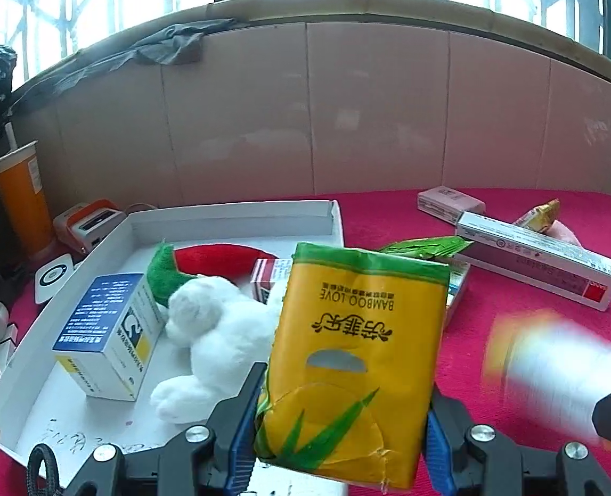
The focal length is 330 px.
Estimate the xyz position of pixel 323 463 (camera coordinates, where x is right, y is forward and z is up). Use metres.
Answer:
(0.004, 0.075, -0.059)

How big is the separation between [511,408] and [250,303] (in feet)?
0.571

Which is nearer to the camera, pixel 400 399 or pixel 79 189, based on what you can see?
pixel 400 399

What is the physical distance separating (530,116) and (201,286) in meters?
0.520

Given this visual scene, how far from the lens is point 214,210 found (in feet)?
1.142

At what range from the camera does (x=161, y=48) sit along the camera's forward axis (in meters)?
0.340

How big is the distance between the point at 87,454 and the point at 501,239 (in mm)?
358

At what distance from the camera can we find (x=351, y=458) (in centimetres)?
7.5

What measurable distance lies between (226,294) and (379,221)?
0.765 feet

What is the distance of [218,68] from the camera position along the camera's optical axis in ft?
1.208

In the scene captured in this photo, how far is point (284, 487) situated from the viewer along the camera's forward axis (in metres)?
0.132

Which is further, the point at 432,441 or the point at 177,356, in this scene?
the point at 177,356

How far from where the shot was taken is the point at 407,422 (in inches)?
3.02

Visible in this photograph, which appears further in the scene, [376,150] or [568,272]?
[376,150]

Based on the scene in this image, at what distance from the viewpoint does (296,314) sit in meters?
0.094

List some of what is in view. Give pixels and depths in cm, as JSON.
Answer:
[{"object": "white plush toy", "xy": [214, 336], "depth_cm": 16.9}, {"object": "white tray", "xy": [236, 207], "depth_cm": 34.6}, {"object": "blue-and-white box", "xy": [107, 330], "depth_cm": 16.8}]

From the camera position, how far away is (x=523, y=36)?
0.367 meters

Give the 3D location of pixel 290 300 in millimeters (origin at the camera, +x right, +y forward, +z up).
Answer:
(-5, 97, -16)
